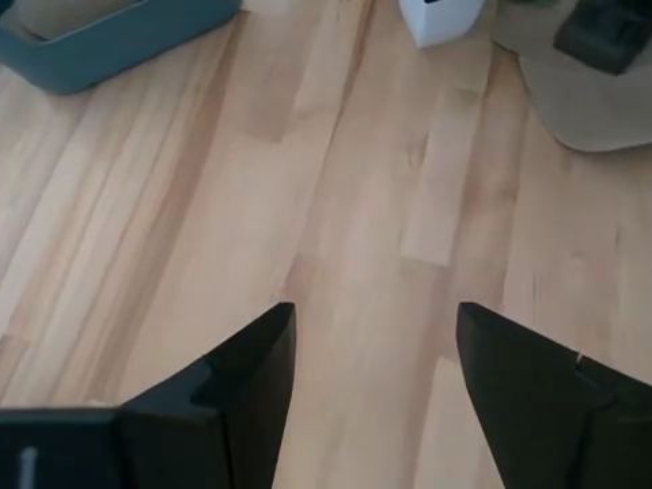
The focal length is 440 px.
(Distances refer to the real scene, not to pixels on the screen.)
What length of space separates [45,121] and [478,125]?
441mm

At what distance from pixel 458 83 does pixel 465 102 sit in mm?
24

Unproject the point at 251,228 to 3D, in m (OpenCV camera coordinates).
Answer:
(-0.068, -0.014, 0.411)

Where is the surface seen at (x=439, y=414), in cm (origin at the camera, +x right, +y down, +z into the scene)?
(9.2, 13.9, 35.3)

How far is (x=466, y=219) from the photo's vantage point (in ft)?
1.323

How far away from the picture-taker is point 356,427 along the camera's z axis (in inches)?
13.91

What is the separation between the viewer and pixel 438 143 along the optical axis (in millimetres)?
430

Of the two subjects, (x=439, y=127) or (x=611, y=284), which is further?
(x=439, y=127)

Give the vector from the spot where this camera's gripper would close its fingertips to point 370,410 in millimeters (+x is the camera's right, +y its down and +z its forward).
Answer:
(23, 116, 248)

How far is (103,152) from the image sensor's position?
44.4 centimetres

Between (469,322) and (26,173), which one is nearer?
(469,322)

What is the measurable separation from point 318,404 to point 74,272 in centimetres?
25.2

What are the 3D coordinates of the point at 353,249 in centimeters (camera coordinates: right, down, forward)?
(2.6, 0.4, 40.0)

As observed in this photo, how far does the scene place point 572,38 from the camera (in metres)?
0.311

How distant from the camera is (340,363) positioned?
0.369 meters

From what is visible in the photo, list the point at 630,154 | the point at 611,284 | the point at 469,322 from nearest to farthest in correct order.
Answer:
the point at 469,322
the point at 611,284
the point at 630,154

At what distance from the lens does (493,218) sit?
0.403 m

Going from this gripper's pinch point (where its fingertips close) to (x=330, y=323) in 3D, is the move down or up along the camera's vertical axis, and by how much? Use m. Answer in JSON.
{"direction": "down", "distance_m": 0.048}

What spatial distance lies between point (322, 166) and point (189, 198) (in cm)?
13.1

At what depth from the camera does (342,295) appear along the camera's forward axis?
38.7 centimetres

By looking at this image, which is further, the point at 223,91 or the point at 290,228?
the point at 223,91

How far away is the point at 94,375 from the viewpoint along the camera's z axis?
376mm

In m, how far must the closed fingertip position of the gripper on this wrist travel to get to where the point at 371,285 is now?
0.281

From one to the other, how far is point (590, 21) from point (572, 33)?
0.016 meters

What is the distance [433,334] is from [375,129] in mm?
207

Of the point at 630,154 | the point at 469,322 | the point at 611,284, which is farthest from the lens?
the point at 630,154

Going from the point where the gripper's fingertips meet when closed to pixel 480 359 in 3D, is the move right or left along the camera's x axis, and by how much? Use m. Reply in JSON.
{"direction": "right", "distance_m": 0.019}
